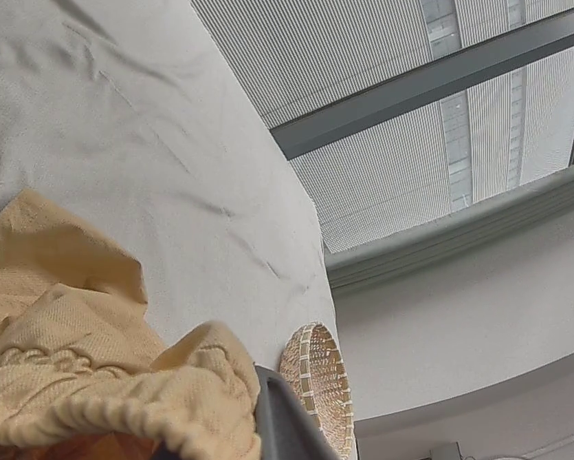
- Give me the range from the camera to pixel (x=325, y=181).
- I'd estimate 170 cm.
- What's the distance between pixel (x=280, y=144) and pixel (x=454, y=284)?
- Roughly 135 cm in a straight line.
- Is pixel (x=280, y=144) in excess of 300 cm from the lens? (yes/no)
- No.
